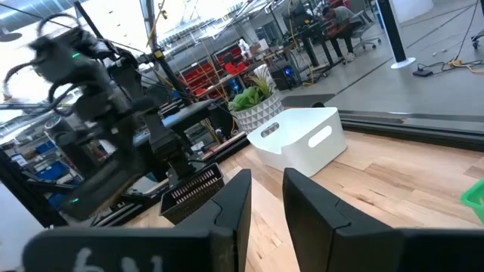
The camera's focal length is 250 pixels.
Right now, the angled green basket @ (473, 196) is 22 cm from the gripper tips.
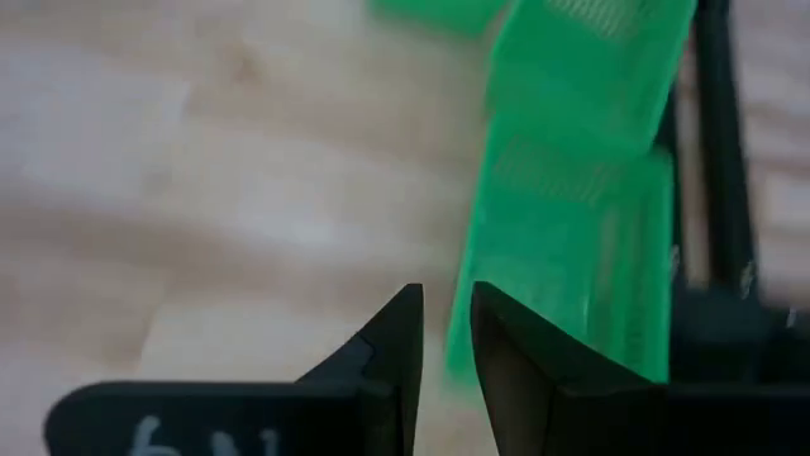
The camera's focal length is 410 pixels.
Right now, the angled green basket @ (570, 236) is 19 cm from the gripper tips.
